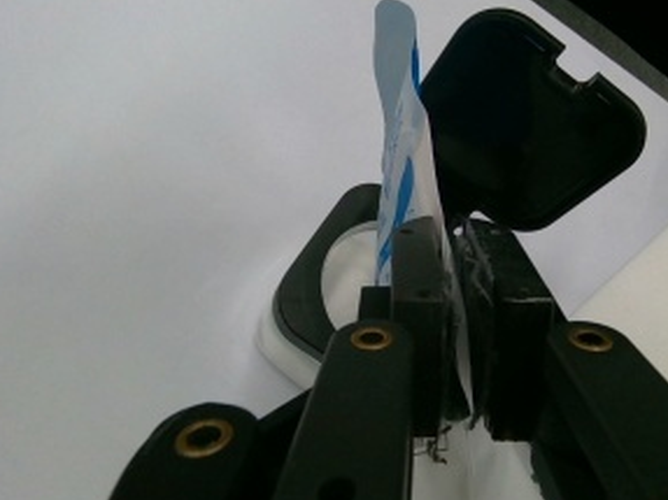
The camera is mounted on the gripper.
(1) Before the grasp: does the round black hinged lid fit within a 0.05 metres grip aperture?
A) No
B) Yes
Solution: A)
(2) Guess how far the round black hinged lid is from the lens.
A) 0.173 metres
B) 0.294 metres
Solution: A)
